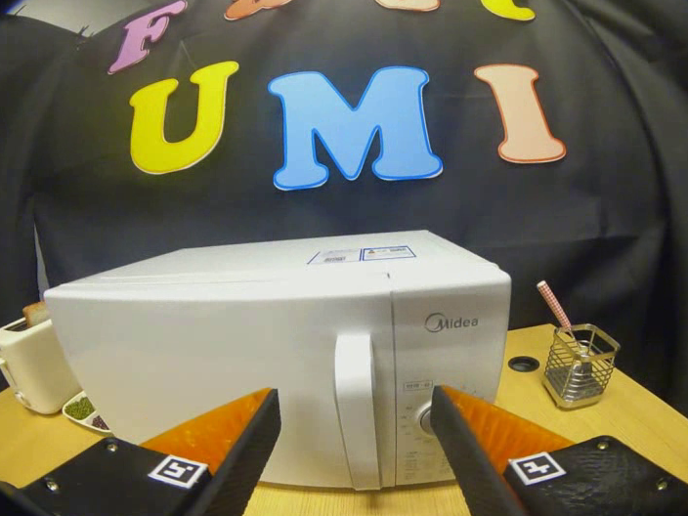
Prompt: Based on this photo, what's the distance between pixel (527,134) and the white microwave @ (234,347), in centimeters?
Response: 68.3

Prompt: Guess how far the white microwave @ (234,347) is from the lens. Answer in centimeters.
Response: 18.1

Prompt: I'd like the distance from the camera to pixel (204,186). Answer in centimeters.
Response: 62.9

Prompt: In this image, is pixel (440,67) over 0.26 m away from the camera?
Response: Yes

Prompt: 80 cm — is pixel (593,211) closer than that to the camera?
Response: Yes

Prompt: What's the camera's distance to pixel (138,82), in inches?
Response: 24.0

